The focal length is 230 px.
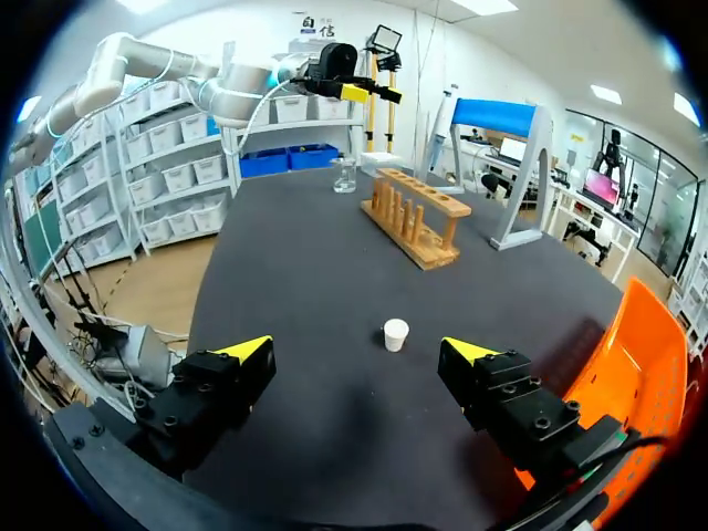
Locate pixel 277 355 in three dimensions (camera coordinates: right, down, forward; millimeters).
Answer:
(-77, 91, 198)

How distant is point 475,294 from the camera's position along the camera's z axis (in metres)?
0.268

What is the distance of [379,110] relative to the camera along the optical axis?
2.220m

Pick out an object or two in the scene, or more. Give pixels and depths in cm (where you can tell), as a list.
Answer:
- beaker (344, 175)
- rack (418, 216): 31.5 cm
- stopper (395, 333): 19.3 cm

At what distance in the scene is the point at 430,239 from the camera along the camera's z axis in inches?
14.10

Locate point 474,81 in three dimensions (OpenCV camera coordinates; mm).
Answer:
(1622, -2508, 2278)

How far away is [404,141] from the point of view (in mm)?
2542

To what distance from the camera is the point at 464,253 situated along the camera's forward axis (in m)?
0.347

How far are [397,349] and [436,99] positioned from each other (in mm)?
3157

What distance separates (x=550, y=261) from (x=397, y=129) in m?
2.619

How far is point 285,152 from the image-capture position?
6.804ft

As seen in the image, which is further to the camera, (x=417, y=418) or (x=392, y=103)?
(x=392, y=103)

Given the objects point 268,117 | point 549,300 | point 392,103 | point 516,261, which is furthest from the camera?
point 392,103

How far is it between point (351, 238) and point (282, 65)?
413 millimetres

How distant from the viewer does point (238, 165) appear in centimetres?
166.2

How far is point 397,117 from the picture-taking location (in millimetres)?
2355

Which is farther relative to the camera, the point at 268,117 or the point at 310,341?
the point at 268,117

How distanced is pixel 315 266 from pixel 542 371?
0.311 m
